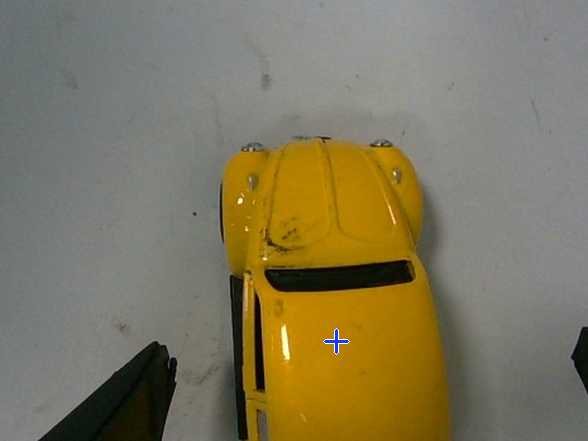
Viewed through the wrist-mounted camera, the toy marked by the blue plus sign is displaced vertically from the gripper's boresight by 0.004 metres up.
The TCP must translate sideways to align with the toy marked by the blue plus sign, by 0.003 metres to the left.
